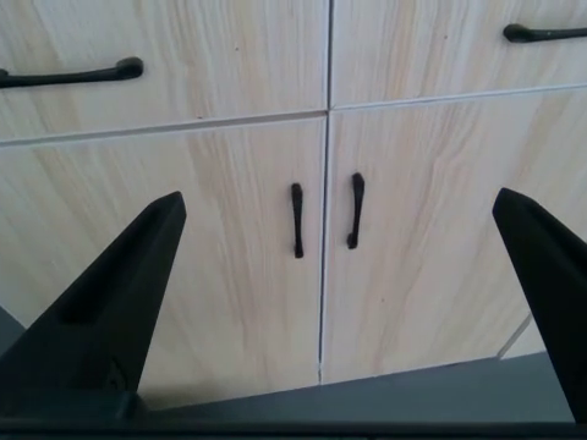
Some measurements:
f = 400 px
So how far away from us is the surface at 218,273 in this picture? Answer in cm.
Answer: 60.7 centimetres
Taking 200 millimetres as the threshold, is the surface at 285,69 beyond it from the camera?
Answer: yes
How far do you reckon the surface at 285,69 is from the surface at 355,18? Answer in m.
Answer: 0.072 metres
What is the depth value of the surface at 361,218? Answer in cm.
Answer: 54.1 centimetres
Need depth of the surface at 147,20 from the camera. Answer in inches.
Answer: 12.1 inches
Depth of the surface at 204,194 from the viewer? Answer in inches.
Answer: 18.4 inches
